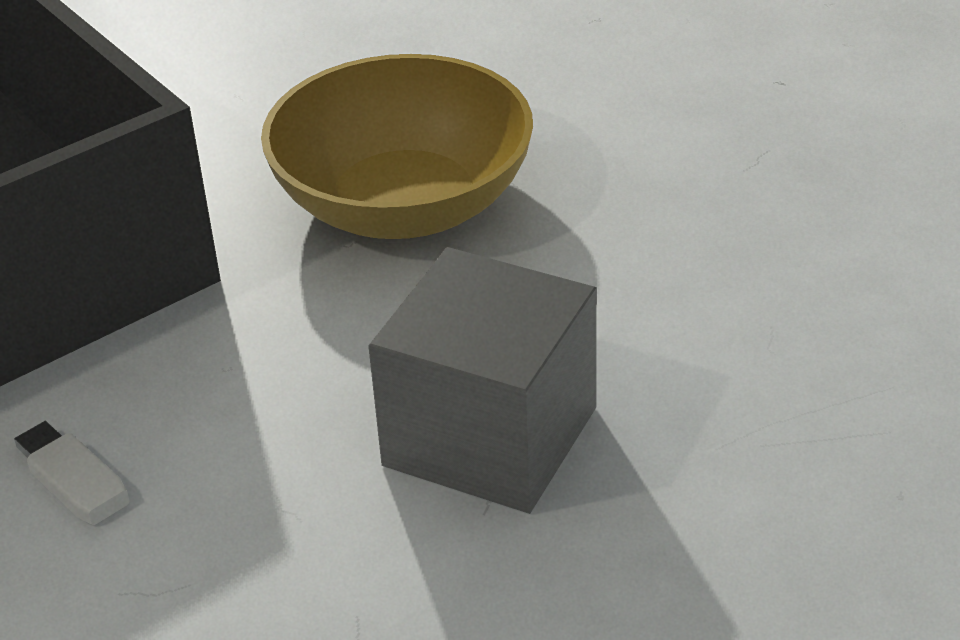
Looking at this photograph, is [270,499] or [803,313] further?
[803,313]

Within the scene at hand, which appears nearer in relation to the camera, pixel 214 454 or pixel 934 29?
pixel 214 454

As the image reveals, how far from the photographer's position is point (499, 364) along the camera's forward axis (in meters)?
0.506

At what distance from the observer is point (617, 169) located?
667mm

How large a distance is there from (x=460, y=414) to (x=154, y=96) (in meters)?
0.161

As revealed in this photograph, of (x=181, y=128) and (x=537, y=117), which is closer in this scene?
(x=181, y=128)

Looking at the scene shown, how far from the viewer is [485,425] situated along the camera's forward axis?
20.22 inches

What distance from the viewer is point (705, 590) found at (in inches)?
19.86

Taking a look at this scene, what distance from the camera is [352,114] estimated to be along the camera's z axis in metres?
0.675

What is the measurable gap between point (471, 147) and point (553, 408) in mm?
174

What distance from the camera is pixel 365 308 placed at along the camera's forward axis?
23.99 inches

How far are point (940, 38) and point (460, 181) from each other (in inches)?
8.86

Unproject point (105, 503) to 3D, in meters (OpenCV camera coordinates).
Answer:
(-0.116, 0.057, 0.532)

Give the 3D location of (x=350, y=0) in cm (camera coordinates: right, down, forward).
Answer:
(-5.8, -14.4, 77.5)

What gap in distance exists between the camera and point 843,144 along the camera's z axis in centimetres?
67.4

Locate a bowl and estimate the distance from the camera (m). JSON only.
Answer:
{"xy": [398, 143], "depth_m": 0.677}

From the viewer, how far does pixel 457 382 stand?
0.507 metres
